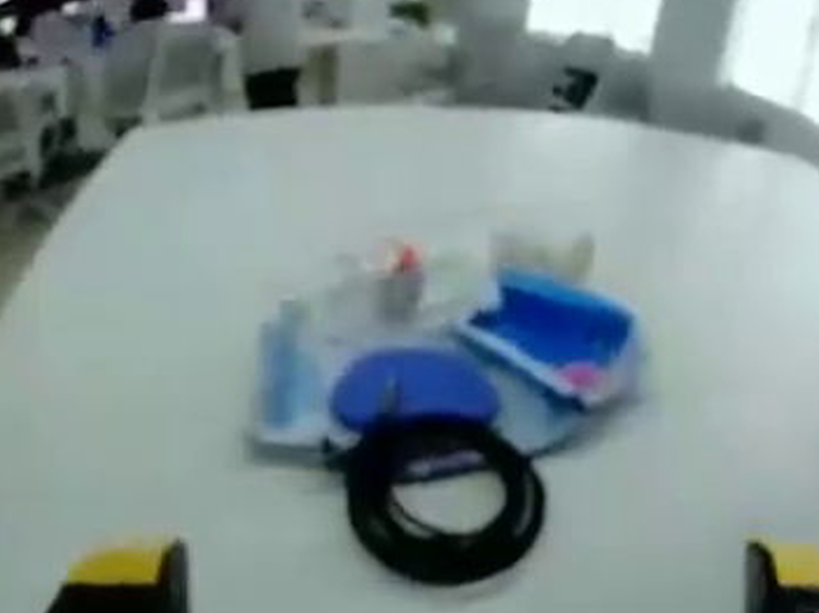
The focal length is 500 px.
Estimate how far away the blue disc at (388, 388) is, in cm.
33.3
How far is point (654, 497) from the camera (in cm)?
28.7
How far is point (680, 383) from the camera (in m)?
0.381
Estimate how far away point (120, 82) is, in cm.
165.6
